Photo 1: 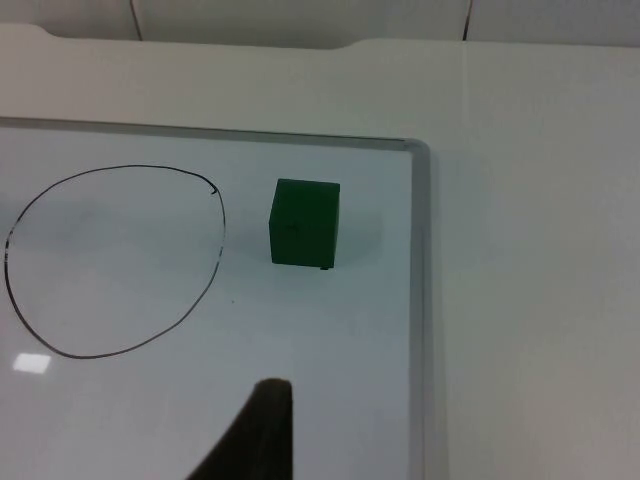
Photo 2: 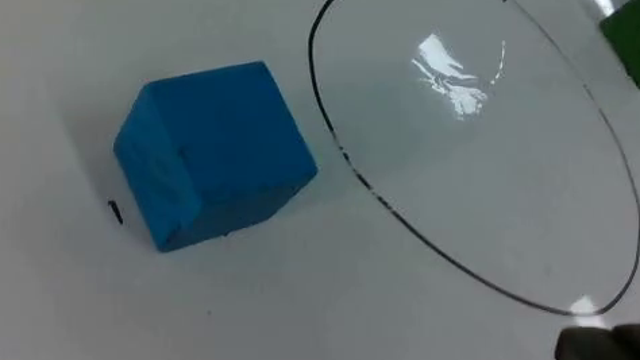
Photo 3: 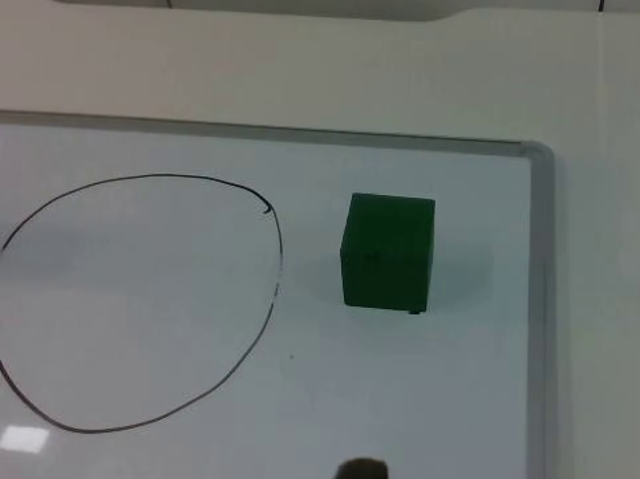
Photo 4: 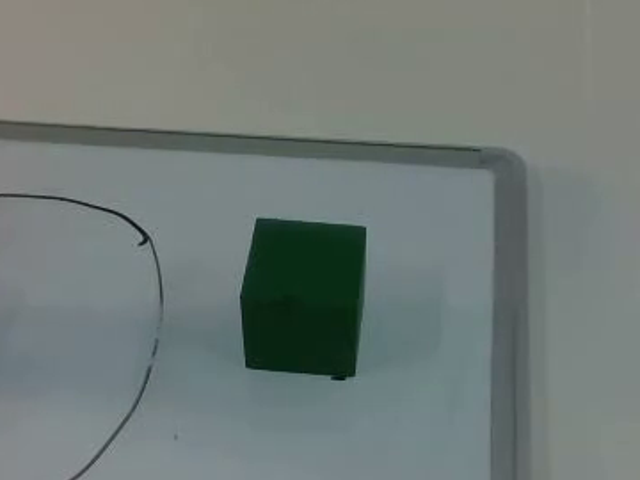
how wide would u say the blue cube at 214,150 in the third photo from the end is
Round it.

About 7 centimetres.

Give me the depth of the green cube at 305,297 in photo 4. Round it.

About 45 centimetres.

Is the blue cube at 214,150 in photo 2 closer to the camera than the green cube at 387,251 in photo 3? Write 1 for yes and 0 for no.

1

